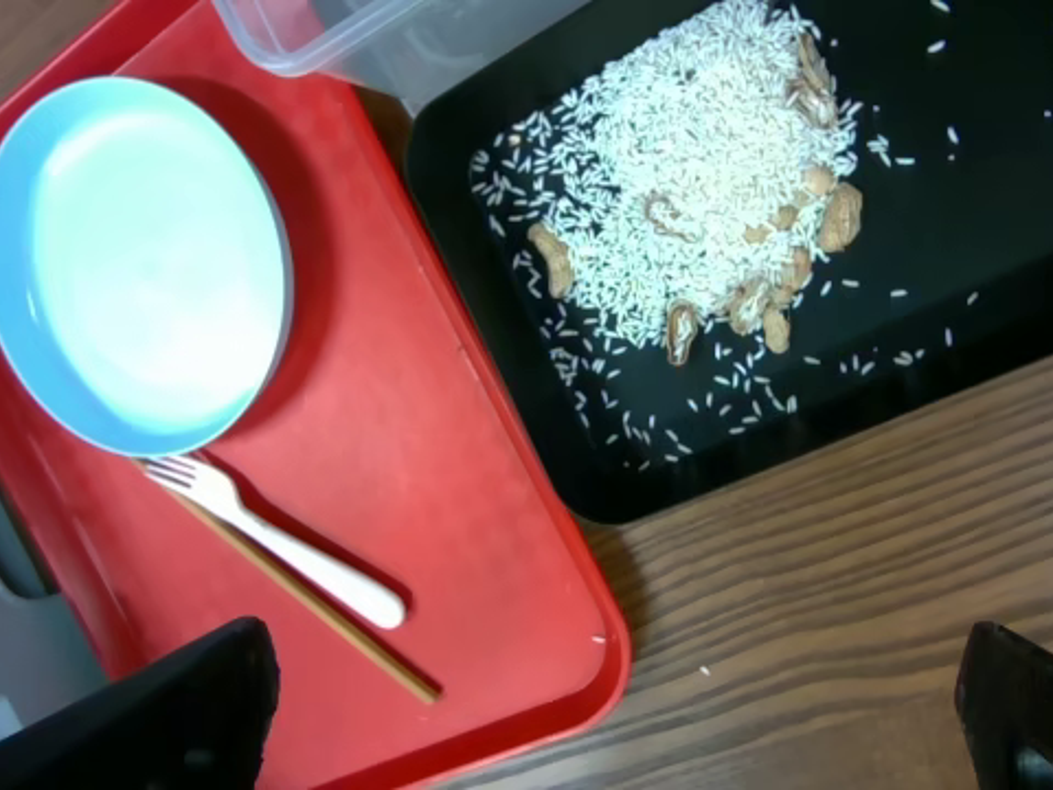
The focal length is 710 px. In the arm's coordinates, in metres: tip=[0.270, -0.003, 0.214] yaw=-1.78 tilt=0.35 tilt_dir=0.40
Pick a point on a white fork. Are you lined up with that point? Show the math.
White fork: at (187, 475)
Where the gripper would land: (723, 403)
Error right in the picture ≈ -0.282 m
Error up in the picture ≈ -0.050 m
Picture right, in the arm's axes = (cos(yaw), sin(yaw)) = (cos(-1.78), sin(-1.78)) = (-0.208, -0.978)
Picture up, in the arm's axes = (-sin(yaw), cos(yaw)) = (0.978, -0.208)
Move = error right × picture right + error up × picture up = -0.282 × (-0.208, -0.978) + (-0.050) × (0.978, -0.208) = (0.010, 0.286) m
Target = tip + move = (0.270, -0.003) + (0.010, 0.286) = (0.280, 0.283) m
Distance to move = √(0.010² + 0.286²) = 0.286 m
Lined up (within 0.02 m)? 0.286 ≥ 0.02, so no
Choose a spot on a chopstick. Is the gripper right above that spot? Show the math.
Chopstick: at (268, 567)
Where the gripper would land: (723, 403)
Error right in the picture ≈ -0.236 m
Error up in the picture ≈ -0.097 m
Picture right, in the arm's axes = (cos(yaw), sin(yaw)) = (cos(-1.78), sin(-1.78)) = (-0.208, -0.978)
Picture up, in the arm's axes = (-sin(yaw), cos(yaw)) = (0.978, -0.208)
Move = error right × picture right + error up × picture up = -0.236 × (-0.208, -0.978) + (-0.097) × (0.978, -0.208) = (-0.046, 0.251) m
Target = tip + move = (0.270, -0.003) + (-0.046, 0.251) = (0.224, 0.248) m
Distance to move = √((-0.046)² + 0.251²) = 0.255 m
Lined up (within 0.02 m)? 0.255 ≥ 0.02, so no
